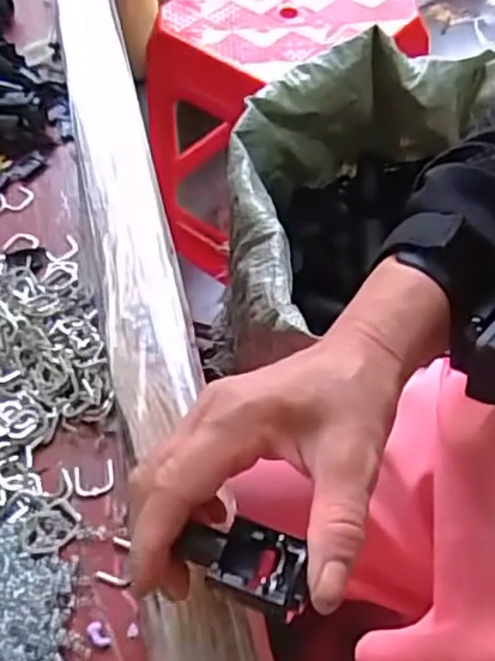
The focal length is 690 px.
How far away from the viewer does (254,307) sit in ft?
1.757

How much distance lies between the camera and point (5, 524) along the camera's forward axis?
1.055 feet

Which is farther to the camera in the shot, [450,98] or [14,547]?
[450,98]

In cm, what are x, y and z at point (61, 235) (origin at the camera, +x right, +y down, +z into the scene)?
(-11.4, -5.8, 43.7)

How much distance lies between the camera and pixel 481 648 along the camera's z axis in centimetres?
29.8

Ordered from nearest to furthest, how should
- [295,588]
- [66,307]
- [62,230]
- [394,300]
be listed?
1. [295,588]
2. [394,300]
3. [66,307]
4. [62,230]

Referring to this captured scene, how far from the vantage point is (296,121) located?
0.681m

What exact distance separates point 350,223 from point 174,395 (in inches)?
17.90

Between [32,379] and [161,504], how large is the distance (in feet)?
0.532

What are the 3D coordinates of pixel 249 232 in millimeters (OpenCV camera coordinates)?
(3, -80, 572)

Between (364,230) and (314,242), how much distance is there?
55mm

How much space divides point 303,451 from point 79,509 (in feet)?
0.442

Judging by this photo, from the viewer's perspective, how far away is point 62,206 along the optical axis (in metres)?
0.453

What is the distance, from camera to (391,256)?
1.015 feet

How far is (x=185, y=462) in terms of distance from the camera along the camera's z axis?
0.236m

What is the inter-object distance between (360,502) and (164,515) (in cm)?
6.7

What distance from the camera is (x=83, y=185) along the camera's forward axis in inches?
17.56

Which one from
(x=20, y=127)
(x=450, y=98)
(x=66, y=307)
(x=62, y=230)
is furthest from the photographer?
(x=450, y=98)

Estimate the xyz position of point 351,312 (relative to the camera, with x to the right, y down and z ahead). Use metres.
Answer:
(0.045, -0.008, 0.298)

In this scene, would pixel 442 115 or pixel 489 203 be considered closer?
pixel 489 203

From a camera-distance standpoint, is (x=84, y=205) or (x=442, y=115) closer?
(x=84, y=205)

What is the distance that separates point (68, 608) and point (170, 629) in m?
0.052

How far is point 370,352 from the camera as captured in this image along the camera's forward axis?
270 millimetres
